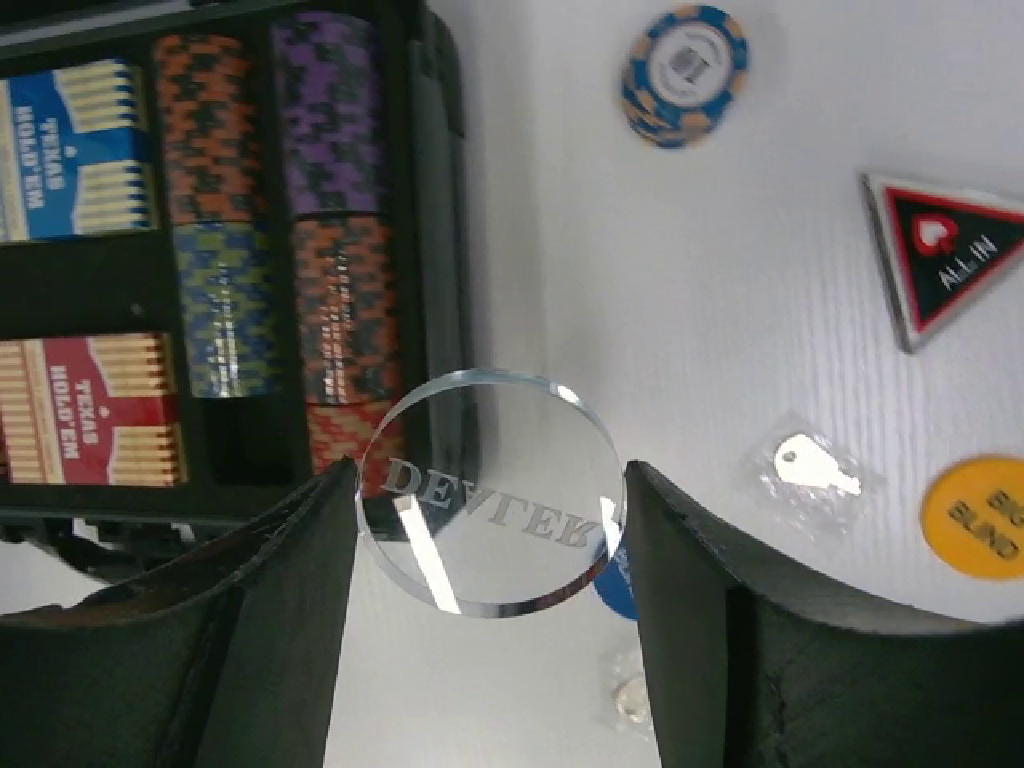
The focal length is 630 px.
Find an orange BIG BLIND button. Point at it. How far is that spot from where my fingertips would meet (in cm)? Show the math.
Where the fingertips would meet: pixel (496, 474), depth ≈ 14.9 cm
Orange BIG BLIND button: pixel (972, 512), depth ≈ 24.1 cm
Forward = object depth - fingertip depth = 24.1 - 14.9 = 9.2 cm
Right of the fingertips ≈ 18.3 cm
Down from the fingertips ≈ 2.8 cm
Distance = sqrt(forward^2 + right^2 + down^2) = sqrt(9.2^2 + 18.3^2 + 2.8^2) = 20.7 cm
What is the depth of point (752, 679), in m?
0.074
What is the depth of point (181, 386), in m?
0.263
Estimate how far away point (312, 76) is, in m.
0.213
